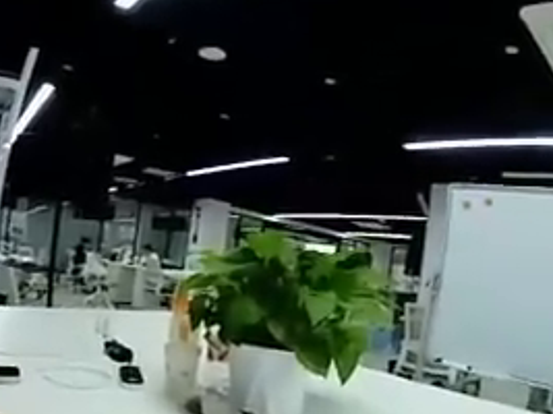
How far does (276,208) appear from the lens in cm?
541.8

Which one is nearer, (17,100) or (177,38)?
(17,100)

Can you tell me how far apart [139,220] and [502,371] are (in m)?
5.142

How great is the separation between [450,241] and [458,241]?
32 mm

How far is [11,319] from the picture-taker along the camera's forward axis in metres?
1.277

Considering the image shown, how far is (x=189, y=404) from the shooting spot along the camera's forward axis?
71.9cm

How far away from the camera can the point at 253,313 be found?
2.219ft

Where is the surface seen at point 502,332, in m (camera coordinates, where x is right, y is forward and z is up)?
(0.718, 1.211, -0.375)

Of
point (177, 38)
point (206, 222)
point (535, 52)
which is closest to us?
point (535, 52)

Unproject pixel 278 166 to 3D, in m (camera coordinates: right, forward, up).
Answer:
(0.025, 5.489, 0.511)

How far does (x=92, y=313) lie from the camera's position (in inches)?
64.64

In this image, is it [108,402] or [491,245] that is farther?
[491,245]

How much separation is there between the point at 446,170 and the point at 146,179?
379.0 centimetres

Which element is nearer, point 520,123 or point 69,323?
point 69,323

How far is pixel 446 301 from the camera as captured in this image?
54.52 inches

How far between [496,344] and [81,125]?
462.5 centimetres

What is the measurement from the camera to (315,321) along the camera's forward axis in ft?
2.138

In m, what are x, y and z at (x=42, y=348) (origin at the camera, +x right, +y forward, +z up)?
(-0.611, 0.965, -0.335)

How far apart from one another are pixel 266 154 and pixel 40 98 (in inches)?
109.60

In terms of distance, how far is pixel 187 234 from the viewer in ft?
18.245

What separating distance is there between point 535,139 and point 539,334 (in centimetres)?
323.4

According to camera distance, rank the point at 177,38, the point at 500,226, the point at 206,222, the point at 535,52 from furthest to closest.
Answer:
1. the point at 206,222
2. the point at 177,38
3. the point at 535,52
4. the point at 500,226

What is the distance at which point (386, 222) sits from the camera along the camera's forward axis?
16.526 feet
